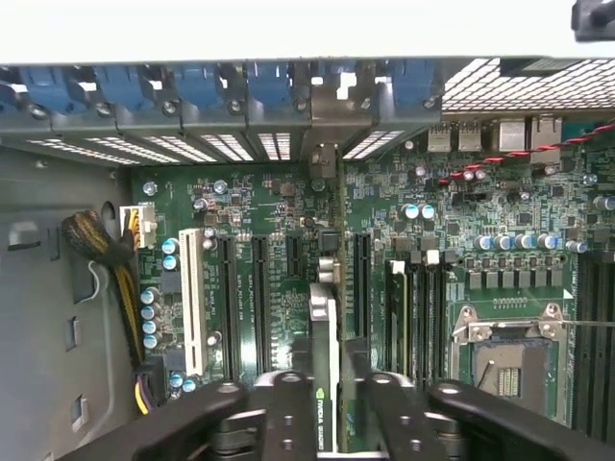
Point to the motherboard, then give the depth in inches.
(480, 221), 9.2 inches
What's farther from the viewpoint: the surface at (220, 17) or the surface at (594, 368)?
The surface at (594, 368).
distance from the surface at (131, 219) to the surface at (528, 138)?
8.6 inches.
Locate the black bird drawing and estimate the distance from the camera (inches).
No black bird drawing in view, so I can't say.
